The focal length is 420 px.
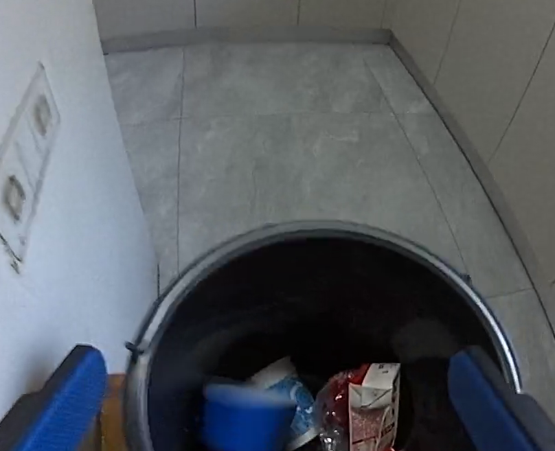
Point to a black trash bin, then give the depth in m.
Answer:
(479, 303), 0.254 m

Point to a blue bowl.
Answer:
[242,425]

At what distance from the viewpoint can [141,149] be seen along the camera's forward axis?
4.275ft

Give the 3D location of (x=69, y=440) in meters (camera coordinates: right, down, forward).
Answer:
(-0.049, 0.051, 0.081)

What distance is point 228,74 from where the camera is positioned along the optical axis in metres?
1.588

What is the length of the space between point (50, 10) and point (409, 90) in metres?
1.523

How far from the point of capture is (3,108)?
271 millimetres

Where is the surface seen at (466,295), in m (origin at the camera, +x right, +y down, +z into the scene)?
(0.126, 0.047, 0.259)

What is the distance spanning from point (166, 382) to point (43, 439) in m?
0.194

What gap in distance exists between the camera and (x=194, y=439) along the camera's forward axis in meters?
0.313

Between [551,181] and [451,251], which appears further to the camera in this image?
[451,251]

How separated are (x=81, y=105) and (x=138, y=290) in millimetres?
394

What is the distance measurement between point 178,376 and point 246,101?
1.332 metres

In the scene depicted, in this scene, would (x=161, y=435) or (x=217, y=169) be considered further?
(x=217, y=169)

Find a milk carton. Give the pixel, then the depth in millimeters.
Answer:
(375, 415), 331 millimeters

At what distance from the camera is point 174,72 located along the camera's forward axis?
1587 millimetres

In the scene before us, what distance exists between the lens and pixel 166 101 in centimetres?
146.3

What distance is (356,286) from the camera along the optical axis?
31.9 cm

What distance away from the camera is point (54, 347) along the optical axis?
346 mm

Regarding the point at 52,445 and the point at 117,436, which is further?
the point at 117,436
